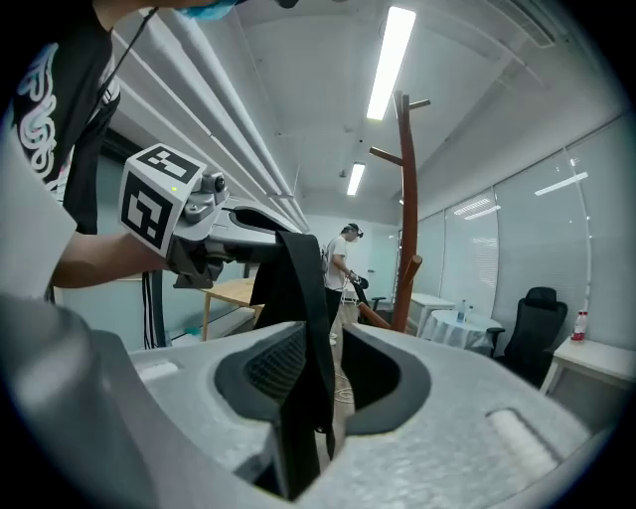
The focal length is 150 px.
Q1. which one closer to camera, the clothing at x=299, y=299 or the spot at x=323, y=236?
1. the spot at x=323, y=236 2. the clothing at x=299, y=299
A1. 2. the clothing at x=299, y=299

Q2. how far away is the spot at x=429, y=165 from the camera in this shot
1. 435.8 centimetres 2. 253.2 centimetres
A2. 2. 253.2 centimetres

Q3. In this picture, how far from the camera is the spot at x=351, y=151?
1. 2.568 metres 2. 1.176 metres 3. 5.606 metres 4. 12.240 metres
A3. 1. 2.568 metres

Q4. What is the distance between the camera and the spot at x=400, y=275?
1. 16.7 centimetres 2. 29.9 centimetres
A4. 2. 29.9 centimetres

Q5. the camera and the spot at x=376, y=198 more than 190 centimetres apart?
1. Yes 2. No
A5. 1. Yes

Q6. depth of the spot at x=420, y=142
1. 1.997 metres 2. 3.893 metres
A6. 1. 1.997 metres

